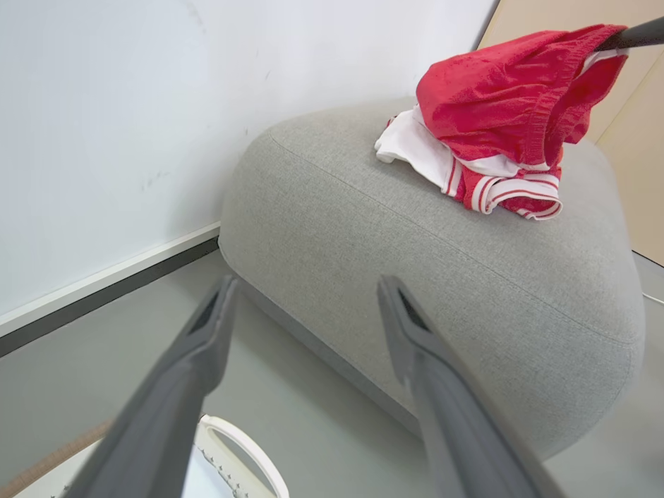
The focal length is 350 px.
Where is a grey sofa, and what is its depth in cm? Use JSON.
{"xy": [518, 286], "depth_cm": 35.3}
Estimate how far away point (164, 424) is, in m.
0.062
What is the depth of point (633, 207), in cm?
122.3
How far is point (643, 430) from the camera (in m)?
0.659
